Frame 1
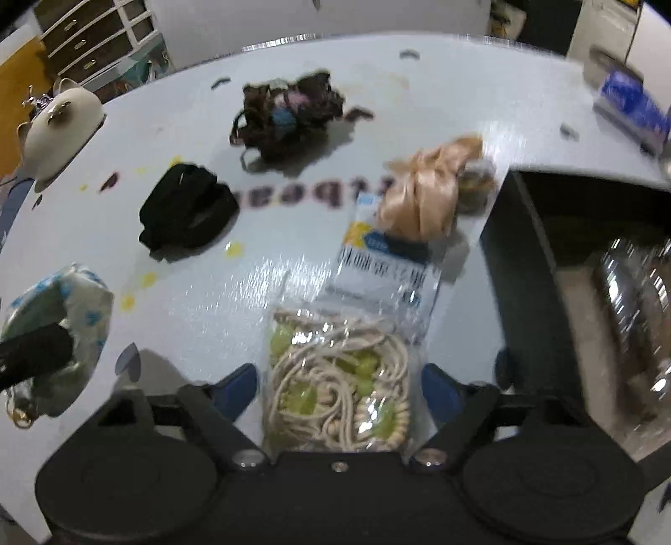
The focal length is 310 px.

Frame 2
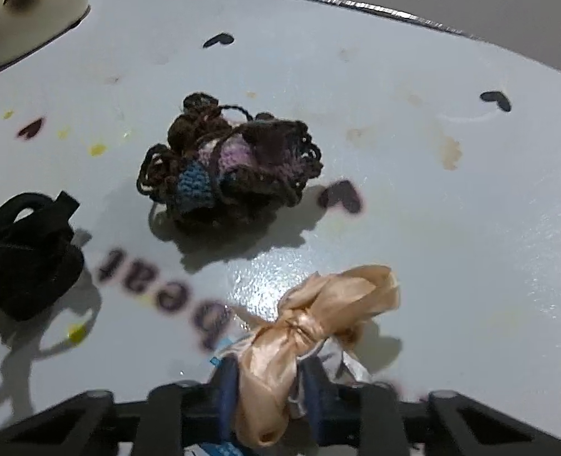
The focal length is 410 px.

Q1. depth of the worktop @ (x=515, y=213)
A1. Its depth is about 23.1 cm.

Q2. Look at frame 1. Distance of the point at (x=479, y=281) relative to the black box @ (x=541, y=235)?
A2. Estimated: 6.9 cm.

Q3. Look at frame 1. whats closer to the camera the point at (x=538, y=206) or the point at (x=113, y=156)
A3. The point at (x=538, y=206).

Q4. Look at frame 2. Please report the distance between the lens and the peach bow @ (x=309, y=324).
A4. It's 15.1 cm away.

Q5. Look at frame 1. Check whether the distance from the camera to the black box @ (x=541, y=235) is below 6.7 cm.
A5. Nope

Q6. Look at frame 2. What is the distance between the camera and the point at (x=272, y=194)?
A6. 22.2 cm from the camera.

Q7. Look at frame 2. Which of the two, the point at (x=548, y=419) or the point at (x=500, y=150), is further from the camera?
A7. The farther one is the point at (x=500, y=150).

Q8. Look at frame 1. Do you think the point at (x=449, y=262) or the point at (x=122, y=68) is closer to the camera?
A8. The point at (x=449, y=262) is in front.

